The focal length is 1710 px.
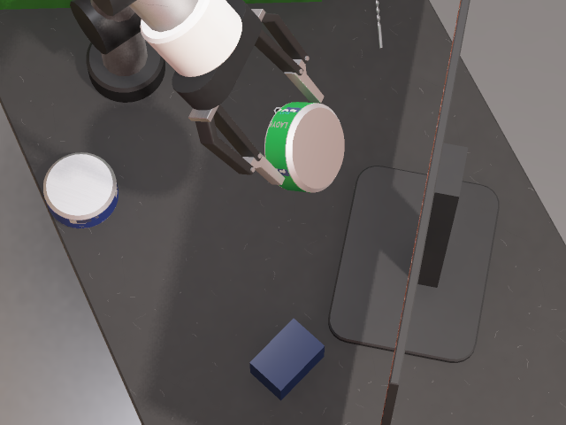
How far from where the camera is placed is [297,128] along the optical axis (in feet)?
5.23

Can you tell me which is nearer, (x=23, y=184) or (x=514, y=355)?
(x=514, y=355)

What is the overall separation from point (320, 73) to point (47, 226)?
0.85 m

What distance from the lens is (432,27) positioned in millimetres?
2089

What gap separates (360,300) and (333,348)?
63 millimetres

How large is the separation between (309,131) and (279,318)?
39.5 centimetres

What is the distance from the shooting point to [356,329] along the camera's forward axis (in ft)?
6.34

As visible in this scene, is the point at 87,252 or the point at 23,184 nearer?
the point at 87,252

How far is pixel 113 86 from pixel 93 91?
4.6 cm

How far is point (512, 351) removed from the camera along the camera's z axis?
1934 millimetres

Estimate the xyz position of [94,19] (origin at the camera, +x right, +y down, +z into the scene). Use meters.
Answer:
(-0.209, -0.213, 1.890)

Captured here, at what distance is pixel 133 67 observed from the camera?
6.602 ft

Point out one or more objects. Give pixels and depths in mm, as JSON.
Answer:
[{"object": "monitor", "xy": [390, 251], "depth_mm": 1969}]

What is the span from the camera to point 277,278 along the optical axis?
1967mm

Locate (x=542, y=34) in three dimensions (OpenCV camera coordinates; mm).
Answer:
(441, -301, 2905)

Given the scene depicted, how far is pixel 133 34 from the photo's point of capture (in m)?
1.93

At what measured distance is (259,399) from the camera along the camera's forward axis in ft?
6.28
